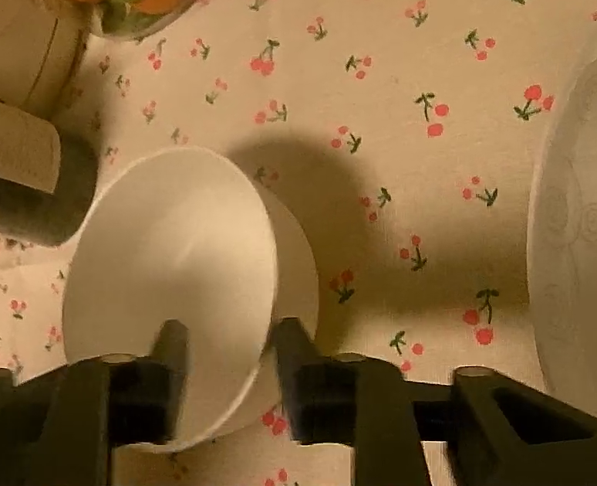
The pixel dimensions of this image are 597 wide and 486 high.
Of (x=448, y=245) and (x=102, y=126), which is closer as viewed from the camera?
(x=448, y=245)

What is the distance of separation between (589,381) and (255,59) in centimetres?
20.1

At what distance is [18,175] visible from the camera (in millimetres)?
270

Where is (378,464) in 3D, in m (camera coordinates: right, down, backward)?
(0.010, 0.028, -0.068)

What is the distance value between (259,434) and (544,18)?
0.641ft

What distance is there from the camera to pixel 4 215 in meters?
0.277

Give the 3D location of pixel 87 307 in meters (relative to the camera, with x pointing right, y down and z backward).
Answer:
(-0.078, 0.025, -0.204)

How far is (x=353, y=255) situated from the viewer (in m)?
0.218

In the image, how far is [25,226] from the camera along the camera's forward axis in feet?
0.962

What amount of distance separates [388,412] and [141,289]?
149mm

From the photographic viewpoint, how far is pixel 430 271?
0.659 ft

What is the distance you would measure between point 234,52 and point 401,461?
238 mm

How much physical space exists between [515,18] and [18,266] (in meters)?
0.316

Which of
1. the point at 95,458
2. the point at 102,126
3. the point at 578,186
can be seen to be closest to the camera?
the point at 95,458

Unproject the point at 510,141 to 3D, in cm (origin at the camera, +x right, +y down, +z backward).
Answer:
(7.7, -3.5, -19.4)

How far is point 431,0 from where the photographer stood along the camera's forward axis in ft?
0.724

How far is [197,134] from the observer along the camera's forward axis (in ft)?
0.893

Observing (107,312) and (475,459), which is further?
(107,312)

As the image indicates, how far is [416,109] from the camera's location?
0.709 feet

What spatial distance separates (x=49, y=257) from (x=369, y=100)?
213 mm

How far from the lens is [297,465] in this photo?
0.210m

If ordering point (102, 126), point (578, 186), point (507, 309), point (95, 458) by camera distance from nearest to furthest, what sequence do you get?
point (95, 458)
point (578, 186)
point (507, 309)
point (102, 126)
